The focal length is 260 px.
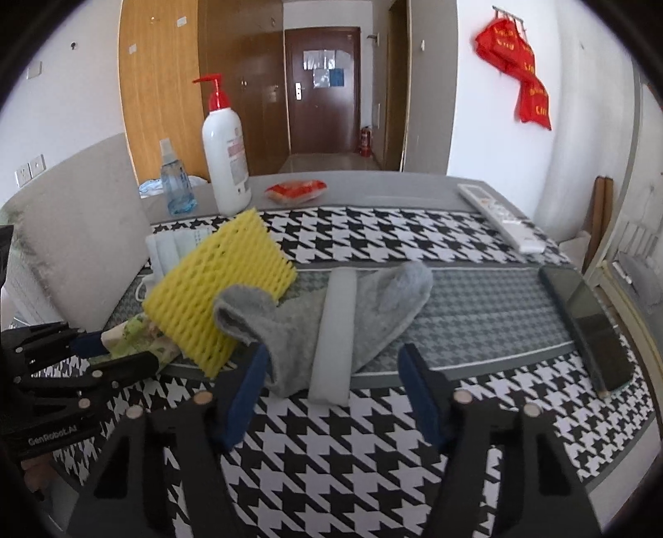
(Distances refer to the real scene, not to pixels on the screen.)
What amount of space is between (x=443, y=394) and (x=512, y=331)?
0.463ft

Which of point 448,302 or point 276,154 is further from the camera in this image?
point 276,154

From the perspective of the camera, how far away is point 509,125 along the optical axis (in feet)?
2.916

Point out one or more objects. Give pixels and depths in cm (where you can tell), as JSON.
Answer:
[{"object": "grey sock", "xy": [373, 306], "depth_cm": 18.6}, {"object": "yellow foam net", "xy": [217, 287]}]

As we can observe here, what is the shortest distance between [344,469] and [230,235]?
0.158m

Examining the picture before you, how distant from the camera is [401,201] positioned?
339 millimetres

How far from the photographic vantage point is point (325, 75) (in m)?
2.635

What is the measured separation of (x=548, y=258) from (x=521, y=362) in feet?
0.639

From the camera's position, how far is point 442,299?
197 millimetres

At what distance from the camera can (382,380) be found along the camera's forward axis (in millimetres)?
147

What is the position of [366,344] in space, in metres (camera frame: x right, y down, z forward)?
(0.023, 0.041, 0.162)

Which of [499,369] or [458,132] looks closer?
[499,369]

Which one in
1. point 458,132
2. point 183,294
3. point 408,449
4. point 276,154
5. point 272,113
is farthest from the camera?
point 276,154

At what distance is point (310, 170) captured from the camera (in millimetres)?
2798

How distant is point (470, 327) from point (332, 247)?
152 millimetres

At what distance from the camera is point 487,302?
192mm

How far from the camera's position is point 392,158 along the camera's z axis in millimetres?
2459

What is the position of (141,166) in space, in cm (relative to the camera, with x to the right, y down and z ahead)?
(-119.9, -72.9, 113.8)
